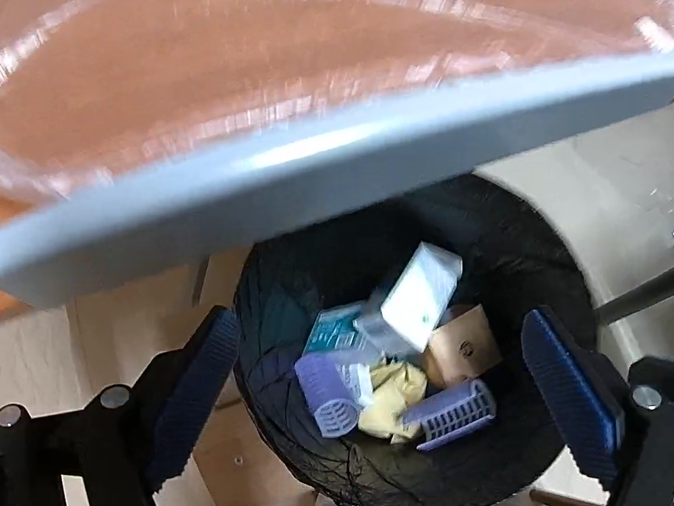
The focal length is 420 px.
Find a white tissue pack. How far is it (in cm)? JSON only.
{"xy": [422, 298], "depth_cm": 32.0}
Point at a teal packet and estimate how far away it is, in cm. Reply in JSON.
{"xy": [331, 331], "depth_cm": 35.3}
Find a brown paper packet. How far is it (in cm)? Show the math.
Pixel: (464, 351)
Endpoints: (422, 358), (492, 333)
Span in pixels = √((492 − 422)² + (358 − 333)²) = 74 px
Real span ≈ 6.4 cm
Distance from the camera = focal length × real span / span in pixels = 420 × 6.4 / 74 = 36.3 cm
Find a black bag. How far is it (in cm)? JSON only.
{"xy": [274, 307], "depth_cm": 28.6}
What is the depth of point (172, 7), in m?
0.143
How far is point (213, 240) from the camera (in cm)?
10.6
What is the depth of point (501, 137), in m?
0.127
